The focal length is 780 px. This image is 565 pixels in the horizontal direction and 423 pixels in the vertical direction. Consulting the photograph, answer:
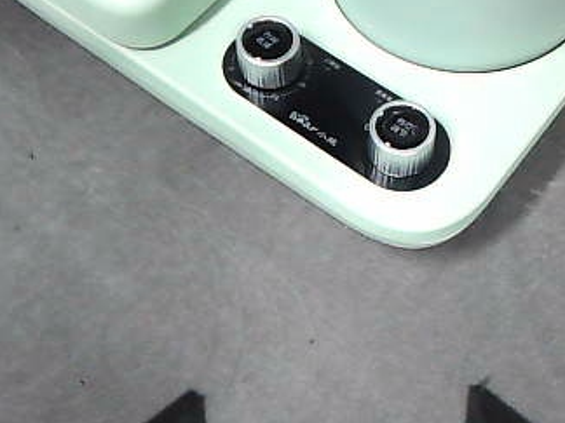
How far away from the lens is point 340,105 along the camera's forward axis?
407 millimetres

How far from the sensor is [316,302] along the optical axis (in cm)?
41.9

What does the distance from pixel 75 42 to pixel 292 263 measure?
206 mm

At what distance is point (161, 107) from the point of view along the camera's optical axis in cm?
48.2

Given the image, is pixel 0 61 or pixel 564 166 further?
pixel 0 61

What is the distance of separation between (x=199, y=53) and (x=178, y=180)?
0.246 ft

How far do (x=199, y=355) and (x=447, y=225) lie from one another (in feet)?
0.472

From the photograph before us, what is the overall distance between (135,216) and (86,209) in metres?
0.028

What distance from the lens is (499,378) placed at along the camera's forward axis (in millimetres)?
395

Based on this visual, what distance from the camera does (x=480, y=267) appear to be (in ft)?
1.390

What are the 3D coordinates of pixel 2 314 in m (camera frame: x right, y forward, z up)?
(-0.147, 0.425, -0.054)

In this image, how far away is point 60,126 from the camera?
1.571 feet

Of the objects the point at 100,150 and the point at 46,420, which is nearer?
the point at 46,420

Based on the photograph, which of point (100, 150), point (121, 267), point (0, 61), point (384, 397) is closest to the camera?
point (384, 397)

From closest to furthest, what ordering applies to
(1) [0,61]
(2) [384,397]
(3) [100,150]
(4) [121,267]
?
(2) [384,397]
(4) [121,267]
(3) [100,150]
(1) [0,61]

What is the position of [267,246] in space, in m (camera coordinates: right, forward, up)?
(-0.008, 0.436, -0.019)

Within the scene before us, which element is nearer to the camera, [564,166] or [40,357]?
[40,357]

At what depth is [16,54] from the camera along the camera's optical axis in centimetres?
50.5

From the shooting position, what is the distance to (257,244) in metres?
0.437

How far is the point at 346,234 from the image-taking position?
1.433ft

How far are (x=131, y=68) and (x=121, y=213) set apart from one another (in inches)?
3.17

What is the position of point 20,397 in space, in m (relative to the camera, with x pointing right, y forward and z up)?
(-0.131, 0.404, -0.094)
